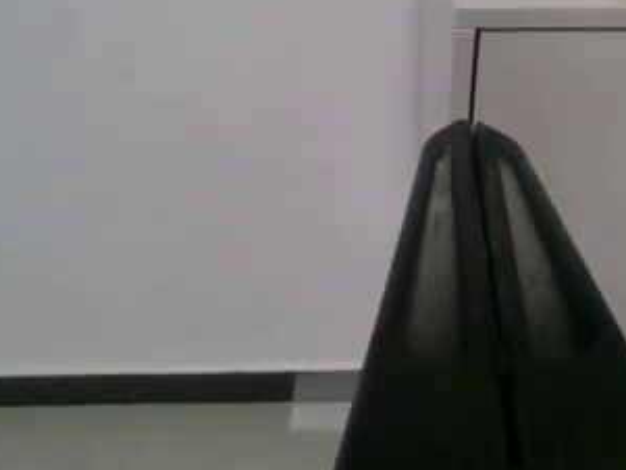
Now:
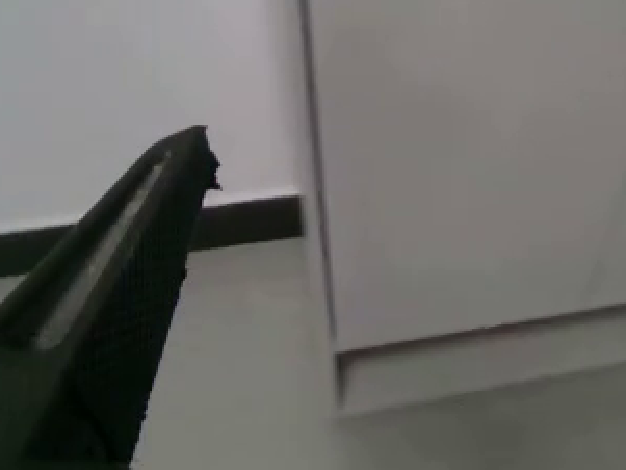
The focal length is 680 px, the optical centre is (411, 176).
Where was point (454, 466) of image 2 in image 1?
out of view
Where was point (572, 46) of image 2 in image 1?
out of view
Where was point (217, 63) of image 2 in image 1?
[369, 268]
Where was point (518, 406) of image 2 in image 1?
out of view
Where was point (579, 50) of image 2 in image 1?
out of view
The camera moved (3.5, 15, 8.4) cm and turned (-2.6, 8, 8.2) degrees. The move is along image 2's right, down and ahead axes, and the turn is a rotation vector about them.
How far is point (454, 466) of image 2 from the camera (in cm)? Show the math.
Same point in image 1: out of view, so can't triangulate
Estimated depth: about 53.4 cm
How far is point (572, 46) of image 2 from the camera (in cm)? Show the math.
Same point in image 1: out of view, so can't triangulate
Estimated depth: about 32.5 cm
